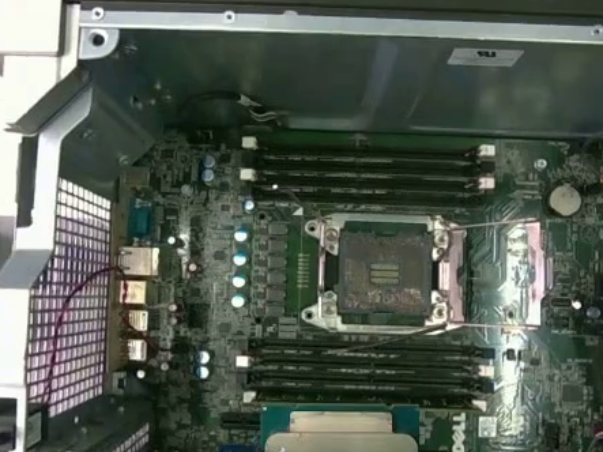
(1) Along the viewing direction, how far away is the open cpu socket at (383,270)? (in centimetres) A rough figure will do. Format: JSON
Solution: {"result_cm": 34}
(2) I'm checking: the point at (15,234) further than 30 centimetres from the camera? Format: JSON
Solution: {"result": false}
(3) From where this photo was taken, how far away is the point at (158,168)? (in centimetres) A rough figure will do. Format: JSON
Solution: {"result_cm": 36}
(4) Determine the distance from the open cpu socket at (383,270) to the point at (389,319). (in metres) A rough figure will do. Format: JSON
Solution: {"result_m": 0.03}
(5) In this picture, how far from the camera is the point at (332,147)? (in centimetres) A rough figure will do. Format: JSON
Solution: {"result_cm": 35}
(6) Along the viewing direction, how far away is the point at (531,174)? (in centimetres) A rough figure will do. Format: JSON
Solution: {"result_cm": 35}
